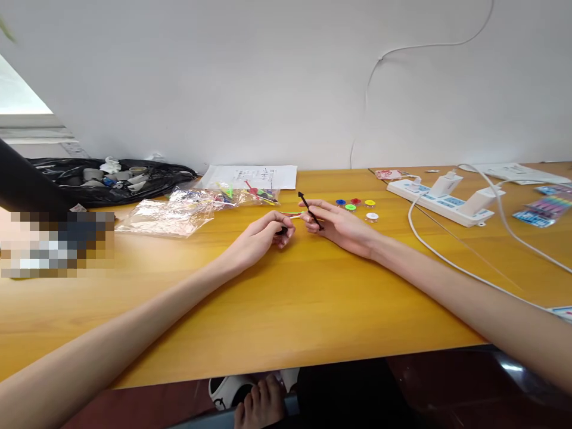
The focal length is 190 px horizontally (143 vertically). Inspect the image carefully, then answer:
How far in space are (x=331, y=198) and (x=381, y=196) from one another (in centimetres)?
13.4

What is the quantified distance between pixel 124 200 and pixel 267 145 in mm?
459

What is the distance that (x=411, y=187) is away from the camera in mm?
438

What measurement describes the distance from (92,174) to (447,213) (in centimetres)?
86.5

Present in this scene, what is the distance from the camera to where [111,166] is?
0.57 meters

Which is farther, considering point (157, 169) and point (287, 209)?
point (157, 169)

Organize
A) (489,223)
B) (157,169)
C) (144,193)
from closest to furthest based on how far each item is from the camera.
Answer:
(489,223)
(144,193)
(157,169)

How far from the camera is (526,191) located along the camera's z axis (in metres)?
0.48

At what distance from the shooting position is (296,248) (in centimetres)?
31.8

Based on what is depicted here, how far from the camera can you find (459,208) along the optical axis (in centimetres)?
36.1

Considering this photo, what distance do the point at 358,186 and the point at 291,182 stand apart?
19.5cm

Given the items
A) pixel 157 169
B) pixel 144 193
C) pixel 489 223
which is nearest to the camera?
pixel 489 223

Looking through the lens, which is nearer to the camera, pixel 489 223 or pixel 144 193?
pixel 489 223

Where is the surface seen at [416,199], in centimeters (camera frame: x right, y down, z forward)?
(30.0, -4.6, 41.0)

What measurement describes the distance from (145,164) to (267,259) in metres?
0.54

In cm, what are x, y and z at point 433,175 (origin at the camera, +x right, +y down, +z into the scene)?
(49.7, -17.7, 59.9)

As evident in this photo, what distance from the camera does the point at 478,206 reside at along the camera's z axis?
0.33 m

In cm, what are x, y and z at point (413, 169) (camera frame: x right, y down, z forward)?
(43.3, -20.1, 60.4)

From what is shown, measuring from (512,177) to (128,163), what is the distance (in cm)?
114.4

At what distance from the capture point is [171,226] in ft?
1.25

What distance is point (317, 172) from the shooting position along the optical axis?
62.5 cm

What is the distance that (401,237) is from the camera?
13.17 inches
